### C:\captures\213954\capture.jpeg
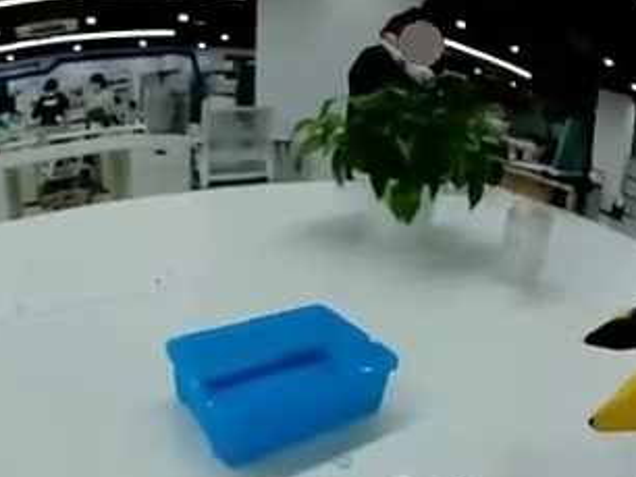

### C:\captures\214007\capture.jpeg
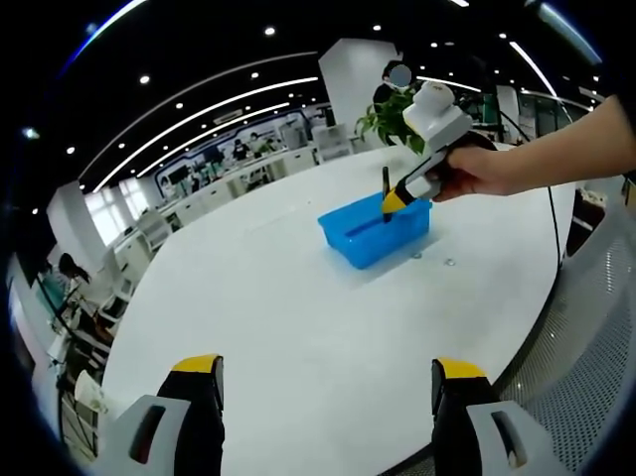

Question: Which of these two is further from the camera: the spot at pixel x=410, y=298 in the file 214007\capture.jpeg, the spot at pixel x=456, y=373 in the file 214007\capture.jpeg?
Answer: spot at pixel x=410, y=298 in the file 214007\capture.jpeg

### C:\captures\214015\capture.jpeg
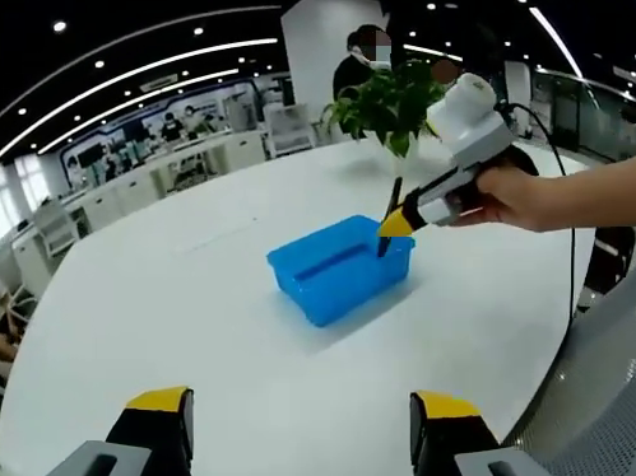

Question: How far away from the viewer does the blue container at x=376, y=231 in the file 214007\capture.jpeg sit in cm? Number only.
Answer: 28.1

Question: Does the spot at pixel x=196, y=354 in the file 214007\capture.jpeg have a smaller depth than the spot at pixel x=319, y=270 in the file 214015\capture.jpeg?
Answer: Yes

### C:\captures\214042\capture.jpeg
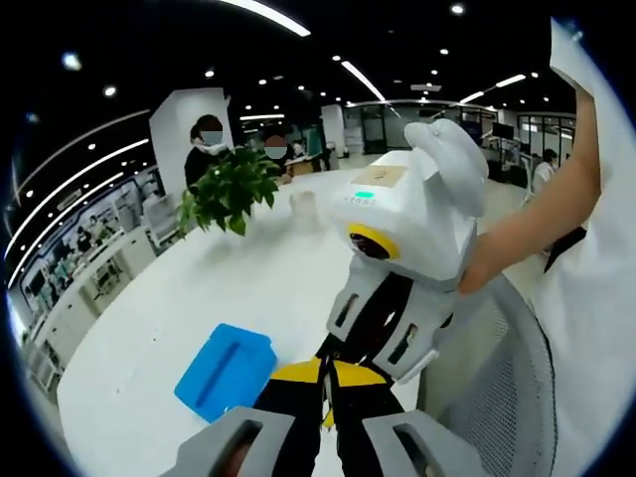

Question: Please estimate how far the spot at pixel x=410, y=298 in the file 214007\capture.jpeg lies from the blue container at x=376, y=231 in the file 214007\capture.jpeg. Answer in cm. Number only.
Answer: 10.1

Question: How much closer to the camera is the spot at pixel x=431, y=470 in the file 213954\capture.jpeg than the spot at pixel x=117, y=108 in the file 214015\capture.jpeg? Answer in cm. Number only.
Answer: 324.3

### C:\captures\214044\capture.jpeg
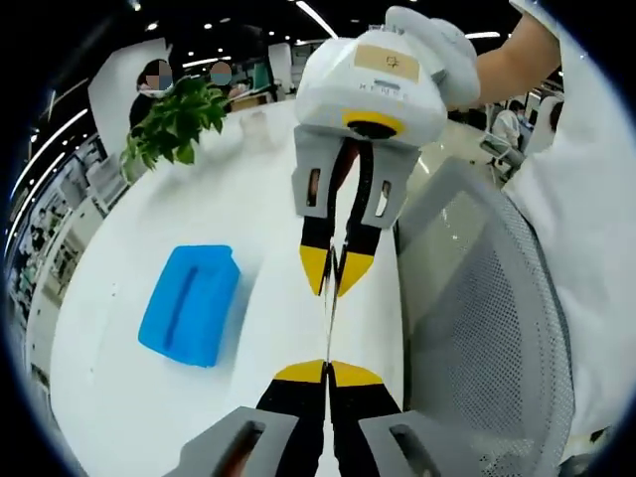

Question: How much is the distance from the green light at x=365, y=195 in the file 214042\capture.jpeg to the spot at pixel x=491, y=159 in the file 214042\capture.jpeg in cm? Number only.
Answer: 483.1

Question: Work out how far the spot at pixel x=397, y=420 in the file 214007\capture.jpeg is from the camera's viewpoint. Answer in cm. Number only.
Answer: 13.2

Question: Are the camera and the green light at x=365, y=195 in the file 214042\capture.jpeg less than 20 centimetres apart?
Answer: Yes

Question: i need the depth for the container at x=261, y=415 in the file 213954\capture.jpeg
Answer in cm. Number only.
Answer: 28.2

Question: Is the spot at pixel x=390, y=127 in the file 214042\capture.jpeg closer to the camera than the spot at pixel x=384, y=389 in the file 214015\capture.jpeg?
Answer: No

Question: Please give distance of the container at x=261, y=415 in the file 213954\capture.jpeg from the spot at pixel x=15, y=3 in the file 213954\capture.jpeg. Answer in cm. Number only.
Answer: 483.3

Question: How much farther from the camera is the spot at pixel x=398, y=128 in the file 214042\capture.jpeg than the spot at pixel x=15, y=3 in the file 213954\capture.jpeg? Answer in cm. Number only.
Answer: 117.4

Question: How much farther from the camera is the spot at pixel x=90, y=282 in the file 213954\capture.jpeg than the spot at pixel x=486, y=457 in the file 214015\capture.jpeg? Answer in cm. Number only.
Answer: 52.1

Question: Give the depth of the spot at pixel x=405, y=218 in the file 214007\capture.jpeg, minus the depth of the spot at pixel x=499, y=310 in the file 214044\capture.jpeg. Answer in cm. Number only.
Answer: 14.2

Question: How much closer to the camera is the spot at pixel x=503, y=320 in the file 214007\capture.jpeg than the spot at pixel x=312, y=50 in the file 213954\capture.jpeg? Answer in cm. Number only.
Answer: 298.8

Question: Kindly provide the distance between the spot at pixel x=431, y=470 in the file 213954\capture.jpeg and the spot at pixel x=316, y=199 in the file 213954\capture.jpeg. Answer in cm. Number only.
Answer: 88.0

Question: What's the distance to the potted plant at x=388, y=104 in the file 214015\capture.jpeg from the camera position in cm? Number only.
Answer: 60.2

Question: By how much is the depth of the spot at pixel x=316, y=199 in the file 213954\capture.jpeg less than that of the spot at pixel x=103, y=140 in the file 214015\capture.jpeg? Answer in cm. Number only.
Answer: 249.5

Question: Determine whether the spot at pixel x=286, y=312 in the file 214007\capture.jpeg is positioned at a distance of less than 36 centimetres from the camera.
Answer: Yes

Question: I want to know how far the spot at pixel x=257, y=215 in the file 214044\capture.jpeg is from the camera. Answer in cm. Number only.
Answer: 38.2

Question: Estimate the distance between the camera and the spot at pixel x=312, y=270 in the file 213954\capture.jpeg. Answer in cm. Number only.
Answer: 66.9

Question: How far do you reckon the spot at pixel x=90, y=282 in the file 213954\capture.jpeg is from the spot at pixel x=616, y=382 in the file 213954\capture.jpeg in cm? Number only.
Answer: 73.5

